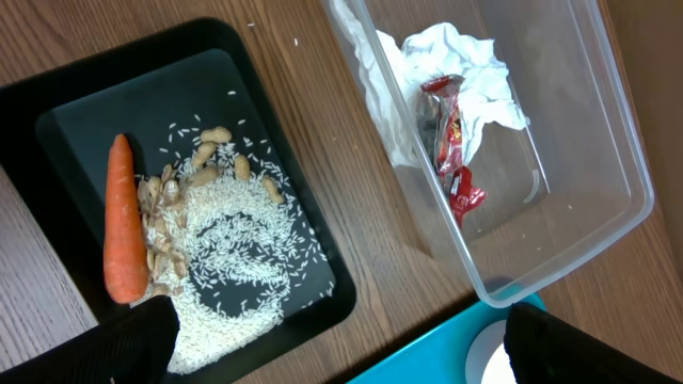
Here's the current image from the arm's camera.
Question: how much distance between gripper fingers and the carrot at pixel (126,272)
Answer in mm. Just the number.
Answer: 244

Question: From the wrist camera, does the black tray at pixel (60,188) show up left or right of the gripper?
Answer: left

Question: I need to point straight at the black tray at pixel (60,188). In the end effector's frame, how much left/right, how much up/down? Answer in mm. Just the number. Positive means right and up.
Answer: -228, -46

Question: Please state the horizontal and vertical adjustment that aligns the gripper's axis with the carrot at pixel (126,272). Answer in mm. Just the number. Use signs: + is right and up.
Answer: -169, -102

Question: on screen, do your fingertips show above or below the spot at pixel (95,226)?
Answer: below

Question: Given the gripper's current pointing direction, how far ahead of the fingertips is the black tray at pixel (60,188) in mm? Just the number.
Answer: 179

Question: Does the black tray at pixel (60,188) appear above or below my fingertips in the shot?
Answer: above

